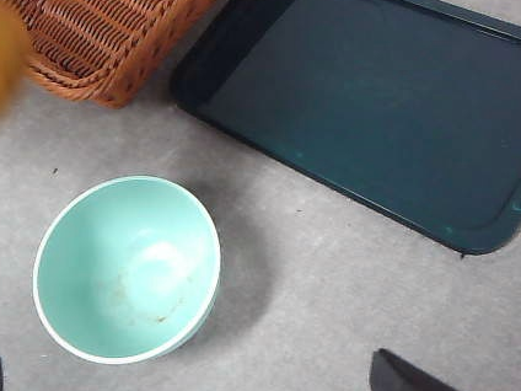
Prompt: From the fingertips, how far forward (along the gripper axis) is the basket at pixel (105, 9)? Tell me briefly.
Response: About 42.1cm, forward only.

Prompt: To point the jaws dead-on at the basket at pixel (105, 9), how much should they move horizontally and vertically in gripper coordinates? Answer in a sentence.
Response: Move the gripper 7.1cm to the left and 8.1cm up.

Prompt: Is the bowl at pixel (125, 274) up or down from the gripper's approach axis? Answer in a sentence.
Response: To aim directly at the bowl at pixel (125, 274), the end effector must shift, in its own frame, down.

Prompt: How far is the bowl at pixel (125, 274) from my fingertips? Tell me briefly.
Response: Roughly 27.4cm.

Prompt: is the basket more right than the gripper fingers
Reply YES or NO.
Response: NO

